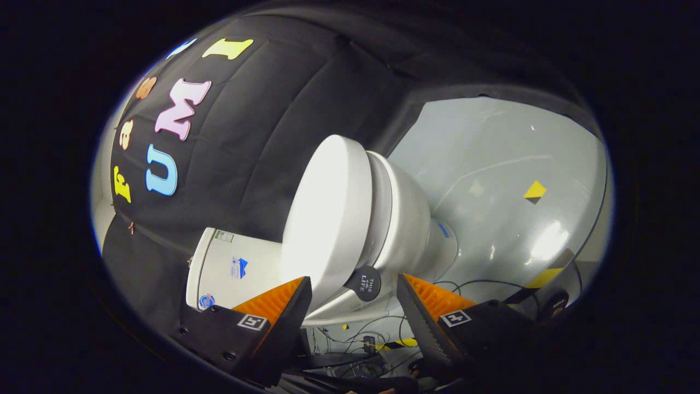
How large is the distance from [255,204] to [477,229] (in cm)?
103.9

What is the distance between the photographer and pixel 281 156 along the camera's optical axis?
0.801m

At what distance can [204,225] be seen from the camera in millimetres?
837

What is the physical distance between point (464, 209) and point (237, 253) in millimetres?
724

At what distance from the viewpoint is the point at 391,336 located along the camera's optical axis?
46.2 cm

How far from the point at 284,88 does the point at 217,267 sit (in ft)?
2.741

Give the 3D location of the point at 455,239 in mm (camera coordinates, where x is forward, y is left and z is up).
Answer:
(457, -295, -118)

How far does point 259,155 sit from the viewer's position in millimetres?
755

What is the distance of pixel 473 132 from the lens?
0.529 m

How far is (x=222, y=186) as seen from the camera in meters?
0.764

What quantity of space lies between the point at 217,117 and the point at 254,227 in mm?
769

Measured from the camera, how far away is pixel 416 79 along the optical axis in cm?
68.9

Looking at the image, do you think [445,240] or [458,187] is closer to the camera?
[445,240]

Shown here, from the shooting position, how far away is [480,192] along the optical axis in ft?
1.492

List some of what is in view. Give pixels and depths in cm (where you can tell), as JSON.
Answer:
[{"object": "grey floor", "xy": [492, 164], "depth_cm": 44.6}, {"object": "round black tag", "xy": [363, 283]}, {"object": "black cloth wall", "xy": [262, 126], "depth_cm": 67.3}, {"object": "tank", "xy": [227, 268], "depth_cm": 37.9}]

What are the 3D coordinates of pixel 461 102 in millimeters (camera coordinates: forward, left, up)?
(590, -498, 548)

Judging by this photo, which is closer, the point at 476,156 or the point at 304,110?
the point at 476,156

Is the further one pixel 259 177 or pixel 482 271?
pixel 259 177
